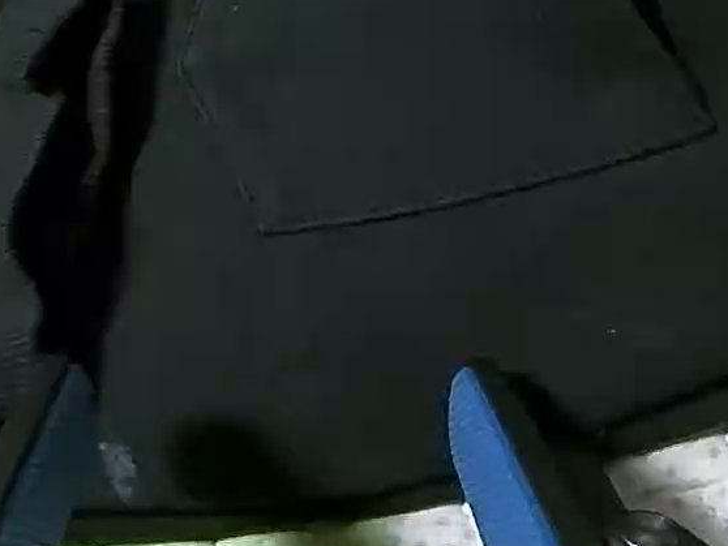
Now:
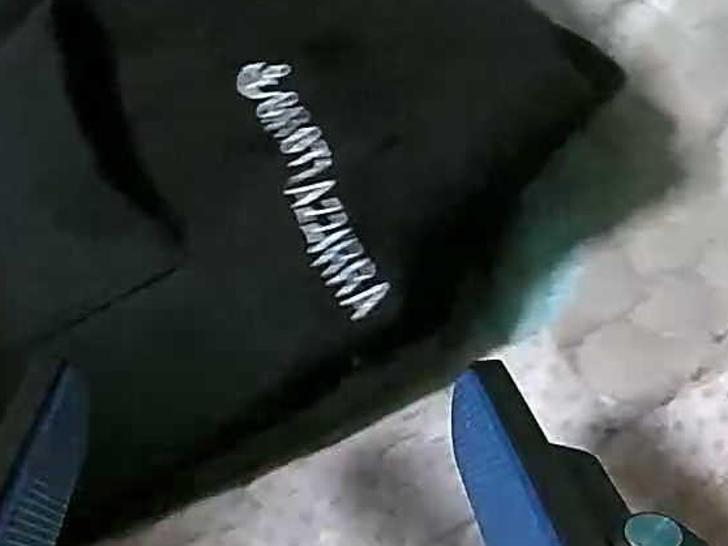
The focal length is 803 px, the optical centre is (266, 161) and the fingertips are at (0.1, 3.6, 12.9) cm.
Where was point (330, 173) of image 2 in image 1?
out of view
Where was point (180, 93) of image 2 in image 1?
out of view
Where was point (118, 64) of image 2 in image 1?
out of view
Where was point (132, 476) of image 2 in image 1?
[633, 394]
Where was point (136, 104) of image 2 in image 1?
out of view
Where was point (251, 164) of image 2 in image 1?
out of view
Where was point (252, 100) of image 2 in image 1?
out of view
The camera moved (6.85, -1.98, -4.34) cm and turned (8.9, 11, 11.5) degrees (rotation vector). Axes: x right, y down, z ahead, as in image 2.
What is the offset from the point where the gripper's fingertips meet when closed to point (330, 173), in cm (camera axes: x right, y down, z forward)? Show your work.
Match in image 1: out of view, so can't triangulate
Depth: about 16.3 cm
Right of the camera = (x - centre x) * depth / focal length = (330 - 266) * 16.3 / 803 = 1.3 cm
Down from the camera = (y - centre y) * depth / focal length = (173 - 161) * 16.3 / 803 = 0.2 cm
From the fingertips = (right, down, depth) - fingertips = (1.3, 0.2, 16.3) - (0.1, 3.6, 12.9) = (1.2, -3.4, 3.4) cm
Between the fingers? no
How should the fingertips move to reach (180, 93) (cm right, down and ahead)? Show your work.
Match in image 1: out of view, so can't triangulate
Depth: about 18.7 cm
Right of the camera = (x - centre x) * depth / focal length = (180 - 266) * 18.7 / 803 = -2.0 cm
Down from the camera = (y - centre y) * depth / focal length = (93 - 161) * 18.7 / 803 = -1.6 cm
From the fingertips = (right, down, depth) - fingertips = (-2.0, -1.6, 18.7) - (0.1, 3.6, 12.9) = (-2.1, -5.2, 5.8) cm
Between the fingers? no
